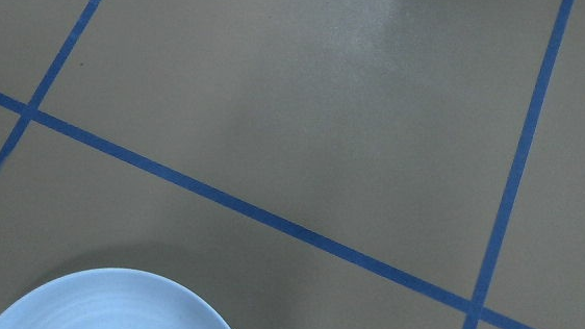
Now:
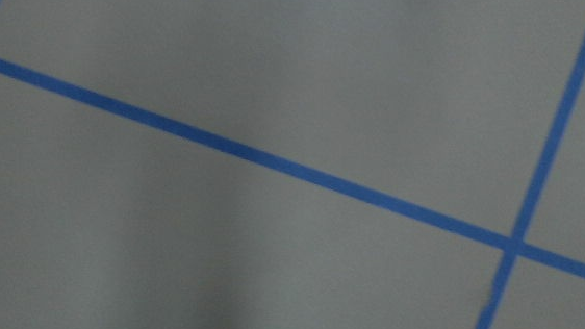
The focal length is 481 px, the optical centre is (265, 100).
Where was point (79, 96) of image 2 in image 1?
[109, 150]
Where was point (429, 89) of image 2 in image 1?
[398, 164]
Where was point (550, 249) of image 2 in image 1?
[507, 315]
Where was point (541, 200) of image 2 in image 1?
[497, 268]
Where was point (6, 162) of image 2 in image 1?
[40, 201]
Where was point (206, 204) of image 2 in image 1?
[204, 250]
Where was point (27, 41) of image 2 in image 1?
[75, 103]
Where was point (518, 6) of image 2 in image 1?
[471, 102]
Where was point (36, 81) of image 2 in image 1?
[77, 136]
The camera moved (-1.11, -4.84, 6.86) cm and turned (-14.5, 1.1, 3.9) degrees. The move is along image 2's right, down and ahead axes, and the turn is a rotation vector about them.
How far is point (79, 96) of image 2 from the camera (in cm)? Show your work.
Match in image 1: (109, 150)
Lens distortion: small
Without the rotation = (109, 150) rotated by (14.5, -1.1, -3.9) degrees = (98, 39)
Shift in y = 39 - 96 = -57 px
Pixels from centre = 39 - 100 = -61 px
Depth = (focal length × move down - pixels from centre × move ahead) / shift = (481 × (-4.84) - (-61) × 6.86) / (-57) = (-2328.04 - (-418.46)) / (-57) = -1909.58 / (-57) = 33.5 cm
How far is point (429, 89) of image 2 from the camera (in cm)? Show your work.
Match in image 1: (398, 164)
Lens distortion: small
Without the rotation = (398, 164) rotated by (14.5, -1.1, -3.9) degrees = (388, 33)
Shift in y = 33 - 89 = -56 px
Pixels from centre = 33 - 100 = -67 px
Depth = (focal length × move down - pixels from centre × move ahead) / shift = (481 × (-4.84) - (-67) × 6.86) / (-56) = (-2328.04 - (-459.62)) / (-56) = -1868.42 / (-56) = 33.4 cm
